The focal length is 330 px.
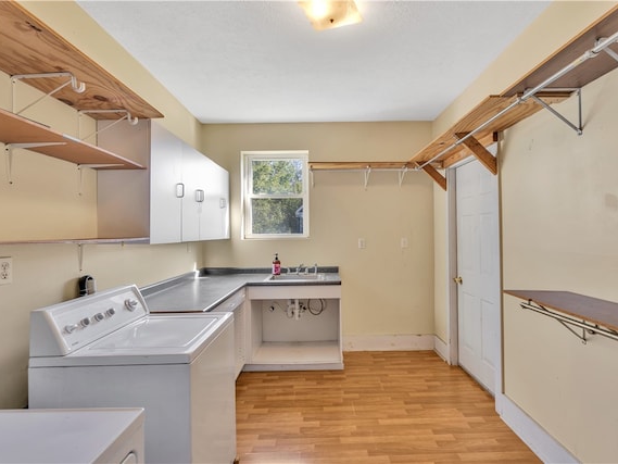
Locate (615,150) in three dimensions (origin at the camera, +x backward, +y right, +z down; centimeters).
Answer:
(-136, 131, -35)

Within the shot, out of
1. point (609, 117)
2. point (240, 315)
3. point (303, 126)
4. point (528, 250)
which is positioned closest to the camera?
point (609, 117)

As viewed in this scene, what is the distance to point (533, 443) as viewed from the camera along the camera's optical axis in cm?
193

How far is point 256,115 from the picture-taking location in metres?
3.42

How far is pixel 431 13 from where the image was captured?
1820mm

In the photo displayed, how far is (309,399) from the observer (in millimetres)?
2624

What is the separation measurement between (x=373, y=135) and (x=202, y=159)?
1852 mm

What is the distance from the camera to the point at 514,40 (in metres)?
2.06

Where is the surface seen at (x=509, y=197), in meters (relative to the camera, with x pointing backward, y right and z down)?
(-2.16, 1.35, -0.23)

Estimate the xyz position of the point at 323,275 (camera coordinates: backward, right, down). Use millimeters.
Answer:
(-3495, 155, 458)

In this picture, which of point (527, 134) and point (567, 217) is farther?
point (527, 134)

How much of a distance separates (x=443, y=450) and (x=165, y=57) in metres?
3.10

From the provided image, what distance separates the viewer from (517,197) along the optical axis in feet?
6.82

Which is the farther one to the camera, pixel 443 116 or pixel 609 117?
pixel 443 116

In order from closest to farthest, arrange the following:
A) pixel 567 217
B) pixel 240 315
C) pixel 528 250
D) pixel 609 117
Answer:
pixel 609 117 → pixel 567 217 → pixel 528 250 → pixel 240 315

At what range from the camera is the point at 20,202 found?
150 cm

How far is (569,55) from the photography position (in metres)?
1.17

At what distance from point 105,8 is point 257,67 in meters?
0.94

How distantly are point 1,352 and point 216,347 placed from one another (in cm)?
83

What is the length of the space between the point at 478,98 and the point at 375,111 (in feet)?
3.28

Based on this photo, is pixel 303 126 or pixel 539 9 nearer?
pixel 539 9

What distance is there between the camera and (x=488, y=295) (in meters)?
2.61

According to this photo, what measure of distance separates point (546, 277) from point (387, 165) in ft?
6.15
